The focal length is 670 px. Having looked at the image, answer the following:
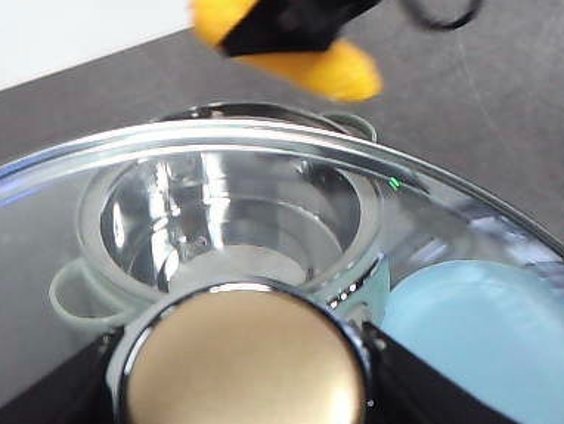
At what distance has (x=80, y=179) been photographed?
19.4cm

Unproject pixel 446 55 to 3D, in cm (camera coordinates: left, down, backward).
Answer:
(-21.7, -20.7, -90.4)

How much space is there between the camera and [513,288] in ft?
0.665

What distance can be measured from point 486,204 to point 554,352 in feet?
0.149

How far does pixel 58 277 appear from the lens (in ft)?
0.624

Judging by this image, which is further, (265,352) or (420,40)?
(420,40)

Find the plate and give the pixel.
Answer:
(526, 358)

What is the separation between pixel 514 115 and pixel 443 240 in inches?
25.35

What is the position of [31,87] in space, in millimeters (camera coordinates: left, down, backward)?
(331, -164, -871)

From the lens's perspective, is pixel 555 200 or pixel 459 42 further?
pixel 459 42

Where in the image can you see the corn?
(327,70)

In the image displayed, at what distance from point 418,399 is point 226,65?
0.835 meters

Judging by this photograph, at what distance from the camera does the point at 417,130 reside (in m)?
0.786

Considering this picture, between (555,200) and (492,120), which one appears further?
(492,120)

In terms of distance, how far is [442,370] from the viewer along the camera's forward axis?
0.628ft

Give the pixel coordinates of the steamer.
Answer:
[231,225]

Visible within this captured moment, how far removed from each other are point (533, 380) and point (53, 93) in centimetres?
78.8

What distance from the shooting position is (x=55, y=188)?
0.192 m

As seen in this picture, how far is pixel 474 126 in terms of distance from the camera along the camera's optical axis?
31.02 inches

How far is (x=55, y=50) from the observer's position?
89.0 centimetres
